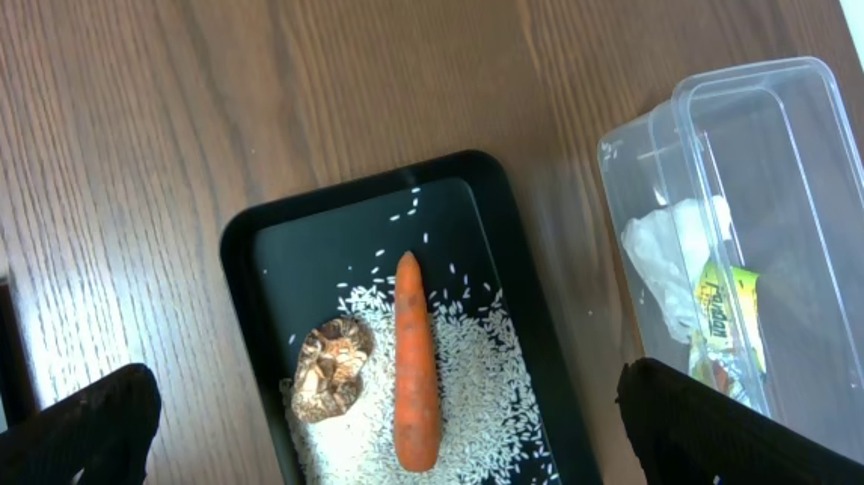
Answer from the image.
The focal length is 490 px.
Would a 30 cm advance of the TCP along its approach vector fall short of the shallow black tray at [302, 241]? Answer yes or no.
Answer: No
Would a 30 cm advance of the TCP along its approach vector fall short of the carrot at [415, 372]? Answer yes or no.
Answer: No
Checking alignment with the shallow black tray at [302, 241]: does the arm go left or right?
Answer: Looks like left.
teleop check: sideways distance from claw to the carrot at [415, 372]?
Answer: It's 1.6 cm to the right.
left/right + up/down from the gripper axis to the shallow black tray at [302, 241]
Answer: You'd move 5.8 cm to the left and 8.7 cm down.
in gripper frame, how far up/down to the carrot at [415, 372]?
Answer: For the arm to point straight at the carrot at [415, 372], its up/down shift in the end effector's frame is 15.4 cm down.
